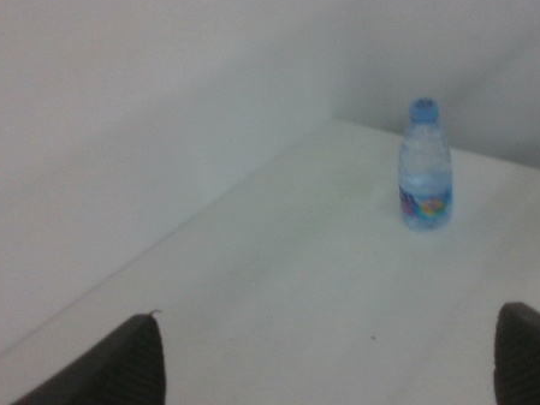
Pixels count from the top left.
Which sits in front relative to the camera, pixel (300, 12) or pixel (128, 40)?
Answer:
pixel (128, 40)
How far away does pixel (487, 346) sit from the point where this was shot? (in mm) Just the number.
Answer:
513
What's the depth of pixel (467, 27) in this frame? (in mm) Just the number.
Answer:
840
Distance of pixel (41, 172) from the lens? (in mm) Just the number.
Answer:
616
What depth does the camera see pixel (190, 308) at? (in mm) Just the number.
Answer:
645
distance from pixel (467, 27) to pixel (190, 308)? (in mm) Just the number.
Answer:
600
